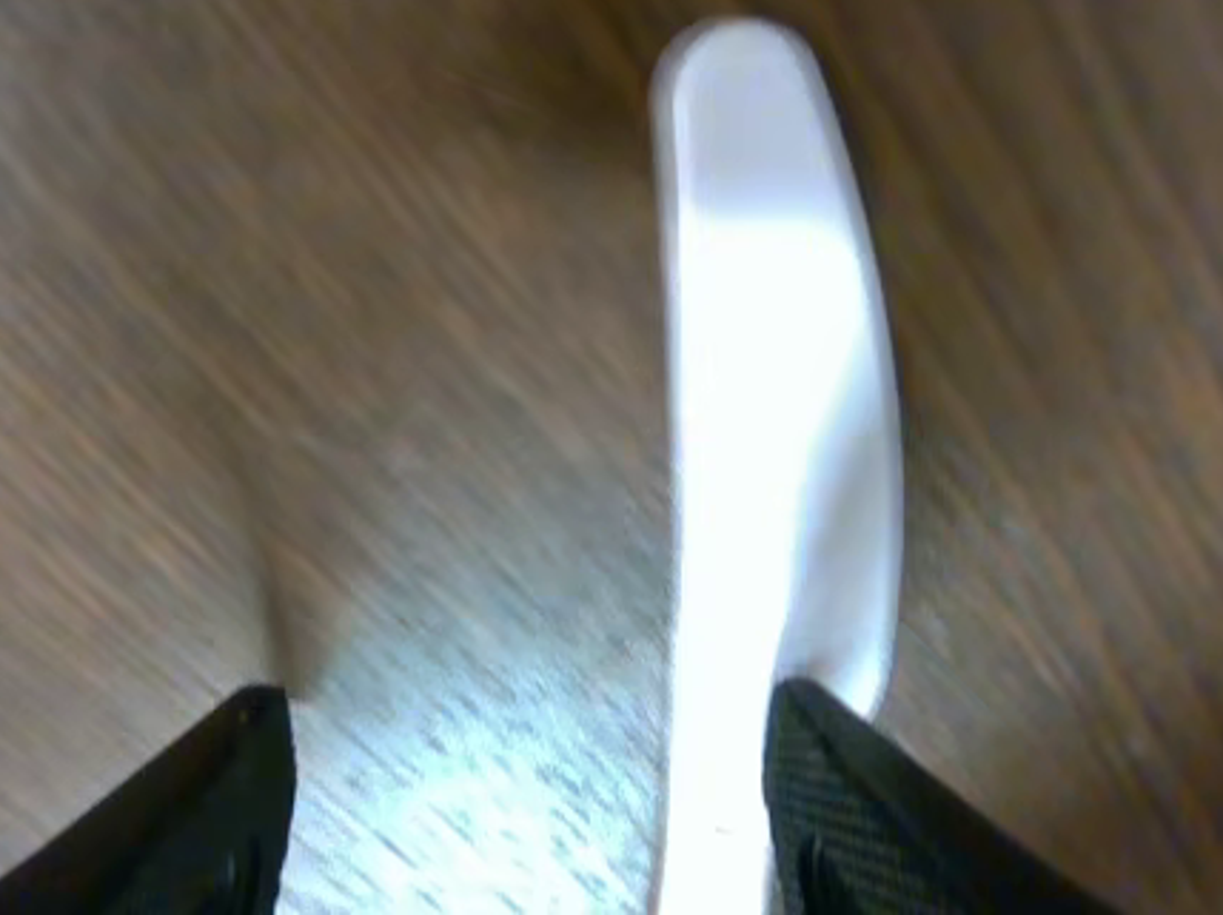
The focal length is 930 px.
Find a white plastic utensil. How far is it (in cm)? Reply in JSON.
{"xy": [776, 317], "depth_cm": 8.2}
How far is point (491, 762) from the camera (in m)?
0.105
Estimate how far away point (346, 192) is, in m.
0.079
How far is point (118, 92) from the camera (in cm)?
7.6
